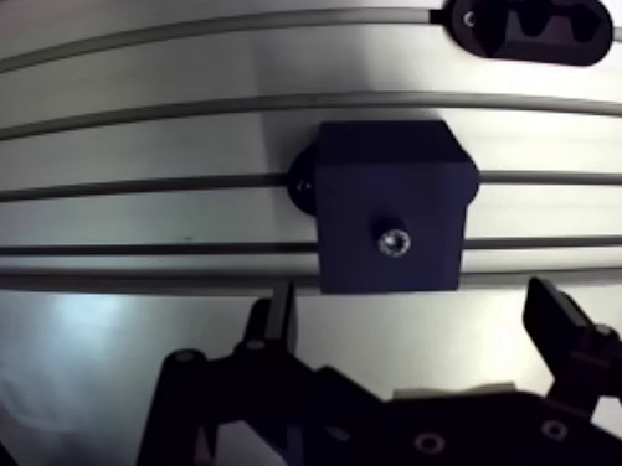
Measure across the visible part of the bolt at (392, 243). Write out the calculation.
Actual size ≈ 1.6 cm
Opposite edges: (378, 243), (410, 243)
Apparent size = 410 - 378 = 32 px
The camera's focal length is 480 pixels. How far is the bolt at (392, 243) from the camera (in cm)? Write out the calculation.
Distance = focal length · actual size / apparent size = 480 · 1.6 / 32 = 24.0 cm
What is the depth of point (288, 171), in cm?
29.1
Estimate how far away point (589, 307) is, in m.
0.329
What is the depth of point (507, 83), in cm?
25.9
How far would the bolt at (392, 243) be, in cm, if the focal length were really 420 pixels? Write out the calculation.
Distance = focal length · actual size / apparent size = 420 · 1.6 / 32 = 21.0 cm
